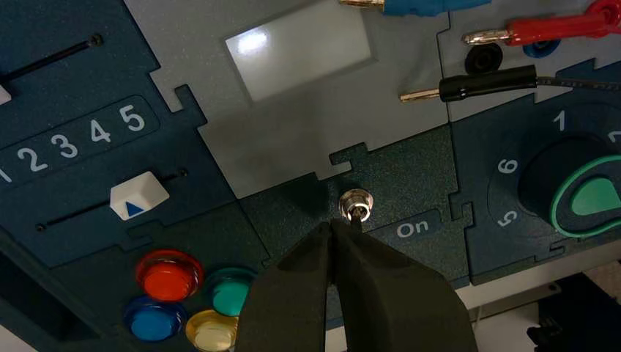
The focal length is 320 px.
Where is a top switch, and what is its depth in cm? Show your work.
Location: (138, 194)
Endpoints: (130, 180), (144, 212)
Size in pixels = sqrt((144 - 130)^2 + (212 - 180)^2) = 35 px
Real size ≈ 1.4 cm
Distance = focal length * real size / size in pixels = 320 * 1.4 / 35 = 12.8 cm
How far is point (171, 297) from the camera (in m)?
0.15
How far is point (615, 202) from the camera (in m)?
0.14
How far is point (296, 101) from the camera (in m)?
0.13
